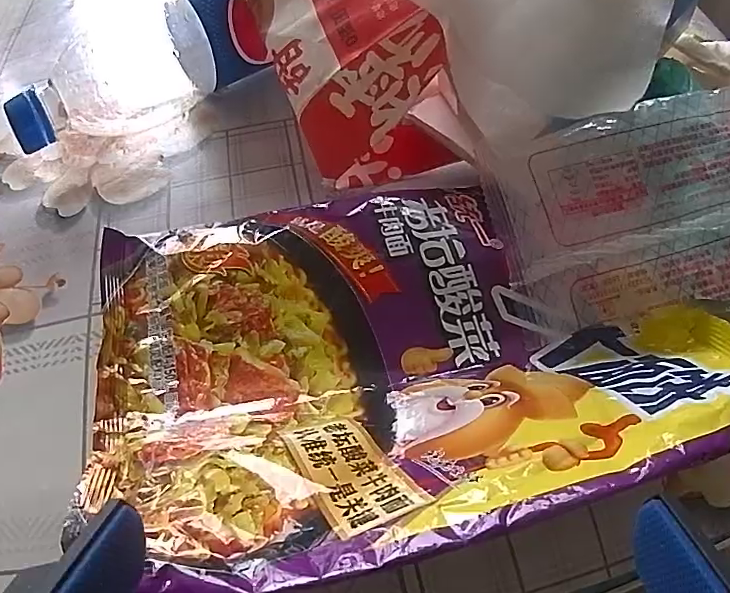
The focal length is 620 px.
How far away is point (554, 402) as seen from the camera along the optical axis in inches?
6.53

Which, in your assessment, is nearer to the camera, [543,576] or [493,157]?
[543,576]

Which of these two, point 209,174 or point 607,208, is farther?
point 209,174

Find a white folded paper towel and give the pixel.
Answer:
[548, 0]

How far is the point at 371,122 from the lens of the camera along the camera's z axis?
0.249 metres

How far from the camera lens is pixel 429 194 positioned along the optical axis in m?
0.247

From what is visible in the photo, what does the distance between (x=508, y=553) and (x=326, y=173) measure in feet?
0.561

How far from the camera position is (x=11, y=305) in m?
0.235

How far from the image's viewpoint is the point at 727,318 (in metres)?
0.224

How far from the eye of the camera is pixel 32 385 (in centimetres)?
21.2

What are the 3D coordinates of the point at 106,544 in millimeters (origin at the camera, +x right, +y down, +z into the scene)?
(-45, 41, 92)

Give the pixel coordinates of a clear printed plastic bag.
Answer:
(678,200)

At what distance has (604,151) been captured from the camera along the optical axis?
227 millimetres

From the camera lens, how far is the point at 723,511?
0.180 meters

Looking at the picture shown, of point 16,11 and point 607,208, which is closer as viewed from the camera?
point 607,208

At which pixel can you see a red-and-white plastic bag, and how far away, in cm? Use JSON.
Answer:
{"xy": [348, 0], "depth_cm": 24.1}

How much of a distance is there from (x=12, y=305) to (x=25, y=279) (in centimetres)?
1.4

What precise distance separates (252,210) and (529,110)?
125 millimetres

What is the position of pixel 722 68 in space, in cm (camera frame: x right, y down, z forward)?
(18.9, -12.6, 27.3)

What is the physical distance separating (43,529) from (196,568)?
0.095m
